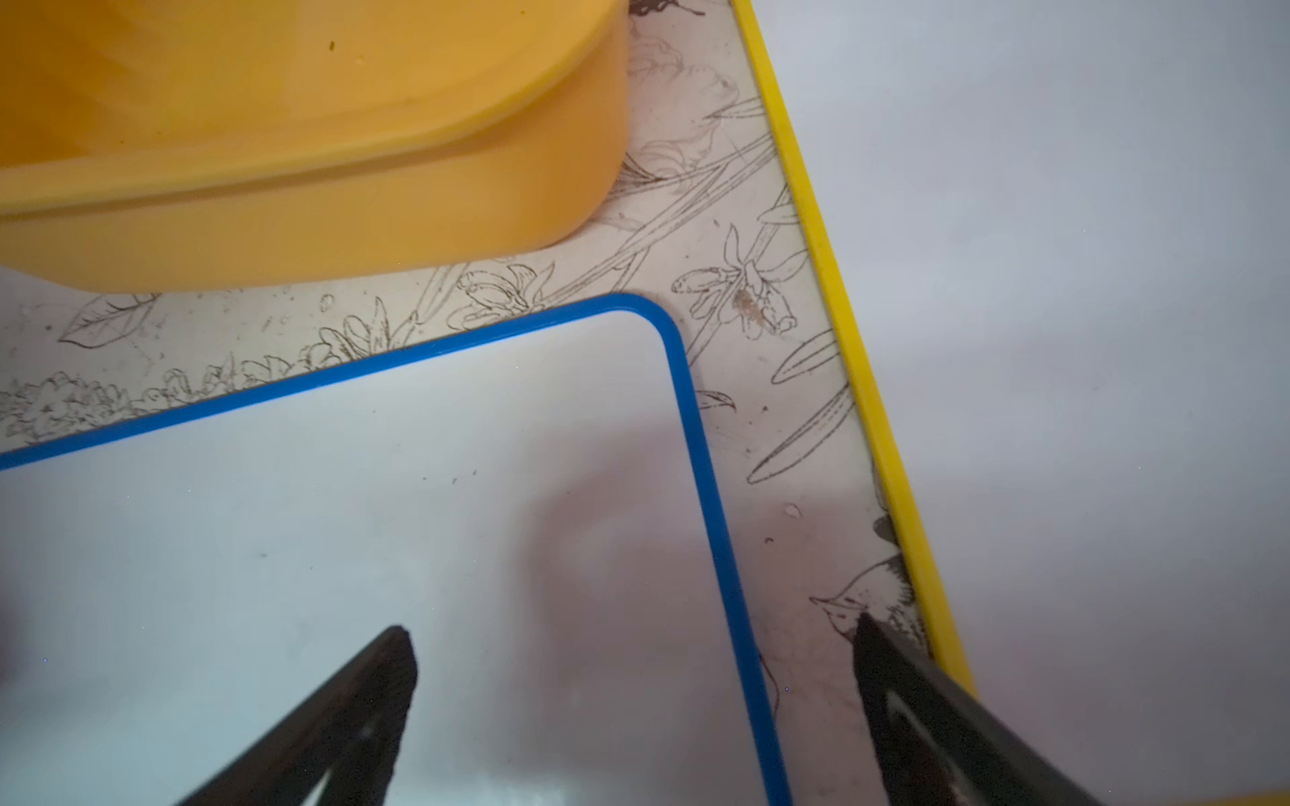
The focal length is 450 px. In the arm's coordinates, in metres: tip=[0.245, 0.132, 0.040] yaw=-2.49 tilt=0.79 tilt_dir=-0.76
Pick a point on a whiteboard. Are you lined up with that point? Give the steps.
Whiteboard: pixel (467, 488)
Where the gripper would land, going straight down: (654, 628)
Gap right in the image ≈ -0.059 m
Gap up in the image ≈ 0.036 m
Image right, in the arm's axes = (cos(yaw), sin(yaw)) = (cos(-2.49), sin(-2.49)) = (-0.795, -0.606)
Image up, in the arm's axes = (-sin(yaw), cos(yaw)) = (0.606, -0.795)
Move = gap right * image right + gap up * image up = -0.059 * (-0.795, -0.606) + 0.036 * (0.606, -0.795) = (0.069, 0.007) m
Goal = tip + move = (0.245, 0.132) + (0.069, 0.007) = (0.314, 0.139) m
Length of the move = sqrt(0.069^2 + 0.007^2) = 0.069 m
Lined up (within 0.02 m)? 0.069 >= 0.02, so no
